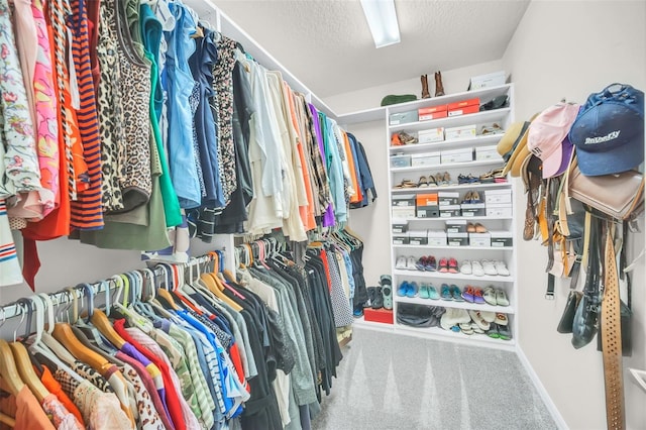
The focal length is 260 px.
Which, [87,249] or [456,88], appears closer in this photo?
[87,249]

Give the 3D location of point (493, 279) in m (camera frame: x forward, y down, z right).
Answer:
(2.21, 0.55, 1.46)

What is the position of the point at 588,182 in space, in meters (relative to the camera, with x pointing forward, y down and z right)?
(0.85, -0.11, 0.88)

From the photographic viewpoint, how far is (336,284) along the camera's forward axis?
76.1 inches

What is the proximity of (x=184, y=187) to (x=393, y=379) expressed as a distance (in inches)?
76.1

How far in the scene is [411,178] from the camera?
2.74m

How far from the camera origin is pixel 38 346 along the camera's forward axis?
62 centimetres

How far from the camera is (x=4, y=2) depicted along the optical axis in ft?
1.46

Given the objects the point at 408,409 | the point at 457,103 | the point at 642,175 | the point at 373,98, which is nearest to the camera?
the point at 642,175

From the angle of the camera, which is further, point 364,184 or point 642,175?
point 364,184

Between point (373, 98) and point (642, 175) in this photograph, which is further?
point (373, 98)

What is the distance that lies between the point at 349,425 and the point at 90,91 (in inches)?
74.2

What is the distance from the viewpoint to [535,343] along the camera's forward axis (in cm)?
177

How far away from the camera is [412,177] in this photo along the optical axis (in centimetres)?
274

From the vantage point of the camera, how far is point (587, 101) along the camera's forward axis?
867mm

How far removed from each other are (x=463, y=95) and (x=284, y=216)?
2.09 m

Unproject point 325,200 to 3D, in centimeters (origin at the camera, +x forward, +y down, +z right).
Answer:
(151, -9, 1)

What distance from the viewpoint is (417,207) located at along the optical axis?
246cm

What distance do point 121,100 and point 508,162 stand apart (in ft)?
5.30

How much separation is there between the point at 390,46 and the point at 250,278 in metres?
2.12

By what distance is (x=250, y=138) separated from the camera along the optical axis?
1076 millimetres

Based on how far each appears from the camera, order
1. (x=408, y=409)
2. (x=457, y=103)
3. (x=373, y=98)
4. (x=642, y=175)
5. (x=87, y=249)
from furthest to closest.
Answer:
(x=373, y=98) > (x=457, y=103) > (x=408, y=409) > (x=87, y=249) > (x=642, y=175)

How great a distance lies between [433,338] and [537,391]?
792 mm
